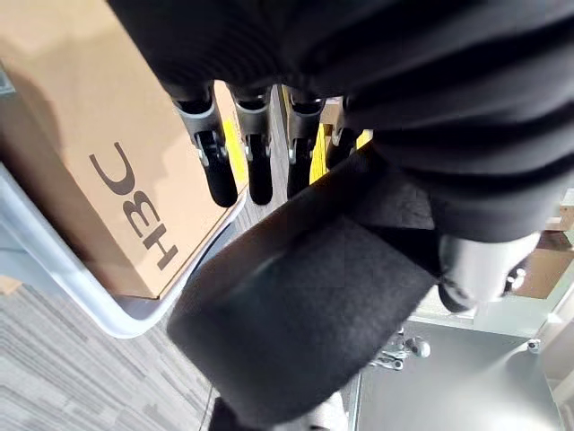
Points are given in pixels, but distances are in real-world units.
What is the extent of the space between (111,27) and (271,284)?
33.4cm

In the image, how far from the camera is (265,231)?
0.12 metres

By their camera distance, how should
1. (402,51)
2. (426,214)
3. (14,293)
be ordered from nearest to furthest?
(402,51), (426,214), (14,293)

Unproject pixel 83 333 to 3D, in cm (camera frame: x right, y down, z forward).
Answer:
(-60.4, 29.2, 81.5)

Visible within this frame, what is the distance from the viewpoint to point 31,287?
0.69m

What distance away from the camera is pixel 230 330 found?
0.11 m

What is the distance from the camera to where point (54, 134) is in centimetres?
25.1

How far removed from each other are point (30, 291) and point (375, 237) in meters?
0.89

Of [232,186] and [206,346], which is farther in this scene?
[232,186]

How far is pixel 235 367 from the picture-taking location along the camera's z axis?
0.378ft

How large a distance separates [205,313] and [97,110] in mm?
278

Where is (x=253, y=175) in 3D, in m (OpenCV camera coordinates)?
(-0.023, -0.033, 0.162)

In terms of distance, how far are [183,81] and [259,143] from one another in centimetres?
6.1

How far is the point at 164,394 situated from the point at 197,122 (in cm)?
133.5

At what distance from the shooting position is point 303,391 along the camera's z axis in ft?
0.36

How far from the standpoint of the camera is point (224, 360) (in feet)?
0.38

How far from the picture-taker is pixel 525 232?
0.232 ft

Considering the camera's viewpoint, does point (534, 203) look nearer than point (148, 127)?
Yes

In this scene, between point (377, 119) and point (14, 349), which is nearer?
point (377, 119)

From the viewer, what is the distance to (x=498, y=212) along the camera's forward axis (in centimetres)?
6.5

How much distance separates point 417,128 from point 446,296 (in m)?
0.08

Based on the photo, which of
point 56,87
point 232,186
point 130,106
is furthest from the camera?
point 130,106

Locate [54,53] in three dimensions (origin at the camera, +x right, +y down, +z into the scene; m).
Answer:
(-0.206, -0.154, 0.241)
